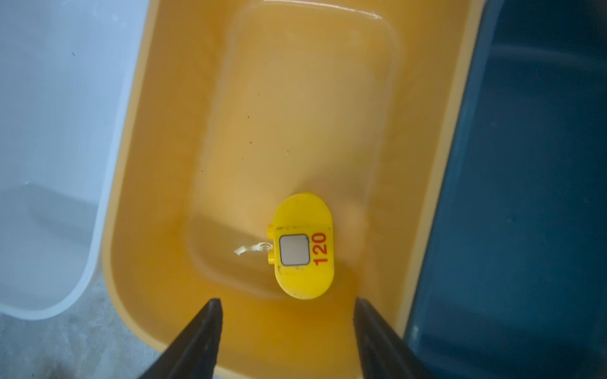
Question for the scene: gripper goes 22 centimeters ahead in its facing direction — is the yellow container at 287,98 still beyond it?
No.
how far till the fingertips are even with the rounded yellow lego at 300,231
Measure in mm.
That'd be 47 millimeters.
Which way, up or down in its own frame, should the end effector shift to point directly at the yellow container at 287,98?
The gripper should go up.
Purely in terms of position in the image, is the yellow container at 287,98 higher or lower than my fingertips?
The yellow container at 287,98 is higher in the image.
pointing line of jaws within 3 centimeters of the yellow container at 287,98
No.
